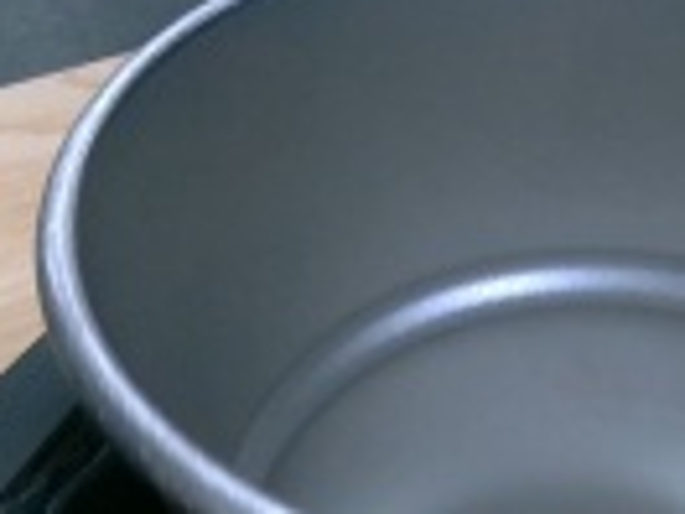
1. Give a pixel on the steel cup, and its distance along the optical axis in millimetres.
column 646, row 402, 112 mm
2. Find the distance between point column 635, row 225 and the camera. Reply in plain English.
Maybe 107 mm.
